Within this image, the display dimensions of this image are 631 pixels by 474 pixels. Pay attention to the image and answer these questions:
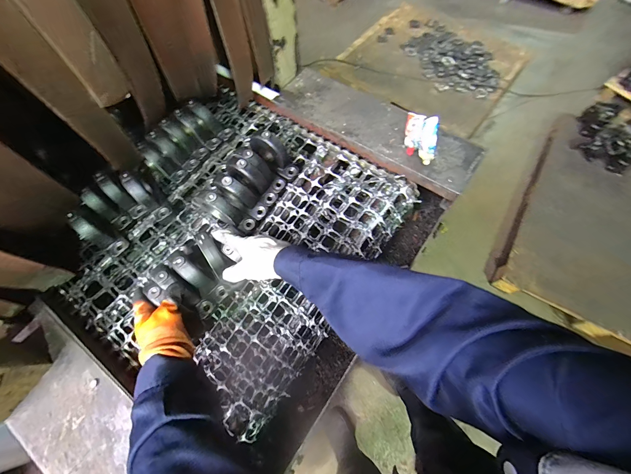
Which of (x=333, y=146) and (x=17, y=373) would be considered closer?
(x=17, y=373)

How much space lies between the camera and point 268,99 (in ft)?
2.284

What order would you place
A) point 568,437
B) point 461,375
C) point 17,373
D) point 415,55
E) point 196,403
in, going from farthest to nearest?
point 415,55 → point 17,373 → point 196,403 → point 461,375 → point 568,437

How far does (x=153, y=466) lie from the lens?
0.274 metres

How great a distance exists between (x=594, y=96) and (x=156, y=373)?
2442 mm

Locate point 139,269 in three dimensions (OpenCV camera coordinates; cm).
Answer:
(-36.3, 6.7, 57.4)

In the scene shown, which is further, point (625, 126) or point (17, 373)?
point (625, 126)

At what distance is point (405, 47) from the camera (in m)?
2.065

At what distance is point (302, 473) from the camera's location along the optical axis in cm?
108.5

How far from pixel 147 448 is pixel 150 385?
68 mm

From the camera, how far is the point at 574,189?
1196 mm

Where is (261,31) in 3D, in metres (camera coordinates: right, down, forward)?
(-0.111, -0.421, 0.569)

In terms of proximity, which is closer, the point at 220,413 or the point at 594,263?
the point at 220,413

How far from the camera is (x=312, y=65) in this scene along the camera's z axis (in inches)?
77.75

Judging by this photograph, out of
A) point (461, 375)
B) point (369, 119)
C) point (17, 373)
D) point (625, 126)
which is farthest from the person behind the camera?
point (625, 126)

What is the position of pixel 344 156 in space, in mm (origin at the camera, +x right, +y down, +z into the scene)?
(68, -191, 660)

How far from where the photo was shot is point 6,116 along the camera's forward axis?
539 mm

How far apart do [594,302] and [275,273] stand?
4.930 ft

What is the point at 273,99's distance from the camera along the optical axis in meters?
0.690

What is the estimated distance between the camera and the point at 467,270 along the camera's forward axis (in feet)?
4.764

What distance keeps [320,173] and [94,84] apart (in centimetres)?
42.7

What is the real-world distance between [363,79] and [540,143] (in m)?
1.187

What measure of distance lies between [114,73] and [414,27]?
7.986 ft
